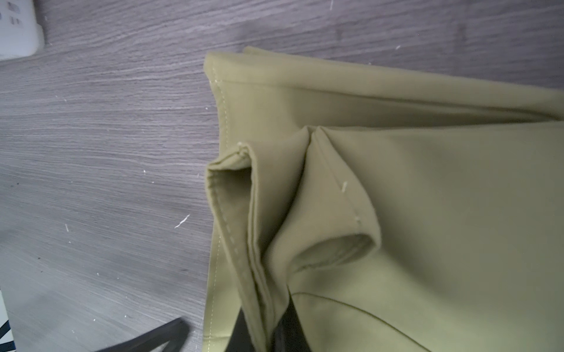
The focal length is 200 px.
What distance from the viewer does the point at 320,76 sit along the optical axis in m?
0.109

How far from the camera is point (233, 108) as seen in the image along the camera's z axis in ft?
0.425

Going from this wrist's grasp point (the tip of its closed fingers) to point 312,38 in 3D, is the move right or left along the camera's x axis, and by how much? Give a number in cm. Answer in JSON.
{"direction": "right", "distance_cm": 2.6}

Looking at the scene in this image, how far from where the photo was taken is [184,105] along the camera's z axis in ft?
0.507

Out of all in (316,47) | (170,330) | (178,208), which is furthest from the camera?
(178,208)

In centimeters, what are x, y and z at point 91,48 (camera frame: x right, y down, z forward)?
(-16.0, -10.9, 17.8)

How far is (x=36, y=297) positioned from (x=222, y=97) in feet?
1.438

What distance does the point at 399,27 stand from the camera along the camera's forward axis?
10.3 centimetres

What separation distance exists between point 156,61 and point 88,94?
90mm

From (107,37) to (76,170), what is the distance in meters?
0.136

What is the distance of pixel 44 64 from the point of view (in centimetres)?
20.3

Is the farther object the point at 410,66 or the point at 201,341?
the point at 201,341

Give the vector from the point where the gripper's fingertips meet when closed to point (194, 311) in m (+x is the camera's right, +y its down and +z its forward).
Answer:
(-0.071, 0.070, 0.096)

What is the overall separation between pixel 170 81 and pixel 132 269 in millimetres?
185

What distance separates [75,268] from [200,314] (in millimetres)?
194

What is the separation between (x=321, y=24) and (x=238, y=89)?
0.059 metres

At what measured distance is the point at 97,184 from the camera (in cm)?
20.7

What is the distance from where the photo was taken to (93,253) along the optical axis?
0.231 metres

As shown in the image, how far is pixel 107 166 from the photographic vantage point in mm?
196

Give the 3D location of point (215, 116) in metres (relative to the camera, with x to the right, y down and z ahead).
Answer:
(-0.040, -0.042, 0.146)

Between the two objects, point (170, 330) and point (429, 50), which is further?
point (170, 330)

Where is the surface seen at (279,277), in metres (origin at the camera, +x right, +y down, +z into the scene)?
(0.004, 0.035, 0.074)

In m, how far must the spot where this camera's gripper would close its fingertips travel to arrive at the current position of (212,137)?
0.106

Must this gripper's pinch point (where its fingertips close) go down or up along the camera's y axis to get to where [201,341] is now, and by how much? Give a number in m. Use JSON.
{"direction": "down", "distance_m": 0.100}

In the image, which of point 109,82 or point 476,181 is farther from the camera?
point 109,82

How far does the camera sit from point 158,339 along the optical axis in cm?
13.8

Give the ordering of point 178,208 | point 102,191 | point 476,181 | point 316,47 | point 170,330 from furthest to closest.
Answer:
1. point 102,191
2. point 178,208
3. point 170,330
4. point 316,47
5. point 476,181
